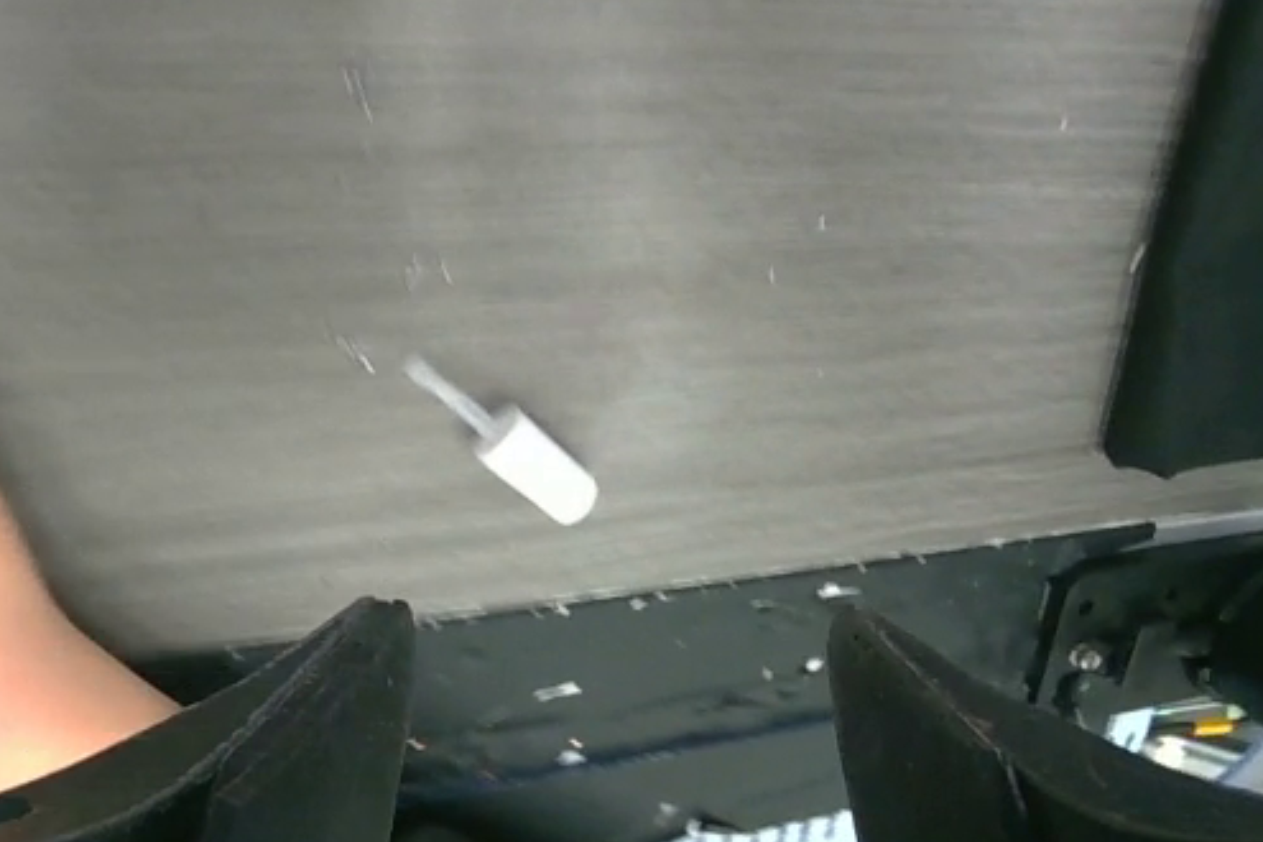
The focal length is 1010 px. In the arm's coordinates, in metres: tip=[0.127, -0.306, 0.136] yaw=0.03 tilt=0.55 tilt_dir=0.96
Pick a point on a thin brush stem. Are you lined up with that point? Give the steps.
Thin brush stem: pixel (452, 394)
Going straight down, the gripper lands at: (458, 388)
Error right in the image ~ -0.001 m
Error up in the image ~ -0.001 m
Image right, in the arm's axes = (cos(yaw), sin(yaw)) = (cos(0.03), sin(0.03)) = (1.000, 0.030)
Image up, in the arm's axes = (-sin(yaw), cos(yaw)) = (-0.030, 1.000)
Move = error right * image right + error up * image up = -0.001 * (1.000, 0.030) + (-0.001) * (-0.030, 1.000) = (-0.001, -0.001) m
Target = tip + move = (0.127, -0.306) + (-0.001, -0.001) = (0.126, -0.307) m
Length of the move = sqrt((-0.001)**2 + (-0.001)**2) = 0.001 m
Lined up (within 0.02 m)? 0.001 < 0.02, so yes
